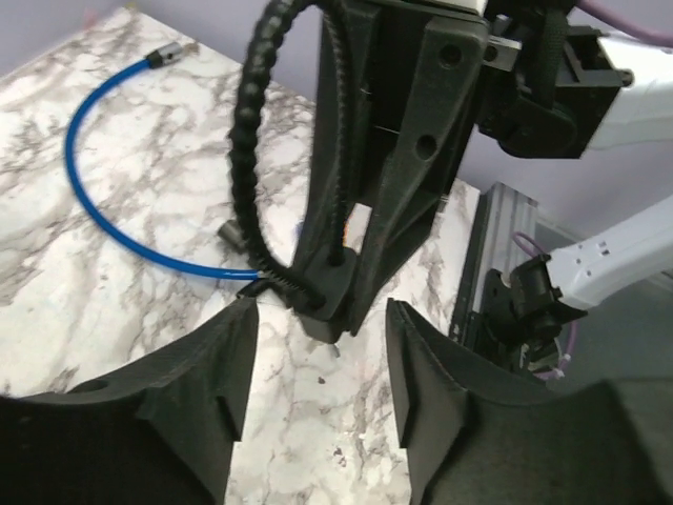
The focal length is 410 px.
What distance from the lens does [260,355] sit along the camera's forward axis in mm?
478

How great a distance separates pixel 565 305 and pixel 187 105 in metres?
0.60

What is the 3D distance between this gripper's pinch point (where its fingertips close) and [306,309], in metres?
0.01

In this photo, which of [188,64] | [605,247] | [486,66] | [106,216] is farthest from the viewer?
[188,64]

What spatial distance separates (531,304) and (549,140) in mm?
293

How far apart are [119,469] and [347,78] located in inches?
5.40

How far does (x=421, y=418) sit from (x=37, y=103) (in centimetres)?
68.1

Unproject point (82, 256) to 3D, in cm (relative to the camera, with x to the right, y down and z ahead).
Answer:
(-29.8, -0.2, 47.3)

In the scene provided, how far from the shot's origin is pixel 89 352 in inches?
16.71

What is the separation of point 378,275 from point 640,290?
792 mm

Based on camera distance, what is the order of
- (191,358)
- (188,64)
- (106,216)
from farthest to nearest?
(188,64) > (106,216) > (191,358)

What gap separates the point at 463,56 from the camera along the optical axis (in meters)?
0.14

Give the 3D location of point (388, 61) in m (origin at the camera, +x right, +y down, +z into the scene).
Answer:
(0.020, -0.081, 0.169)

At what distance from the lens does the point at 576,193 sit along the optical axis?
734 millimetres

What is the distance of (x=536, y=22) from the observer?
214 millimetres

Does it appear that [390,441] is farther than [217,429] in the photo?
Yes

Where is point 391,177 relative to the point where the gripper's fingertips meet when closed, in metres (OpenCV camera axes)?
(0.027, -0.051, 0.015)

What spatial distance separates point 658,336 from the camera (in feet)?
2.31

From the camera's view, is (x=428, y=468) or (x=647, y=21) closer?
(x=428, y=468)

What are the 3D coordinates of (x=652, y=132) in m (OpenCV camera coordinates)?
(0.206, -0.083, 0.268)

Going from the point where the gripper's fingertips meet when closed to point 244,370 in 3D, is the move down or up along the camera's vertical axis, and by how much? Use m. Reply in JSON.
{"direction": "down", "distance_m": 0.019}

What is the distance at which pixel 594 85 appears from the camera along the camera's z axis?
0.761 ft

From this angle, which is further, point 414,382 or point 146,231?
point 146,231

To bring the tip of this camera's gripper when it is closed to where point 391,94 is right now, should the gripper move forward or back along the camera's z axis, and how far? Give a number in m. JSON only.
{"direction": "forward", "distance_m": 0.028}

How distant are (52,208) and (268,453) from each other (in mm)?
384

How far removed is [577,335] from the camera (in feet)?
2.12

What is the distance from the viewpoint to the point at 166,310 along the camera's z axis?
471mm
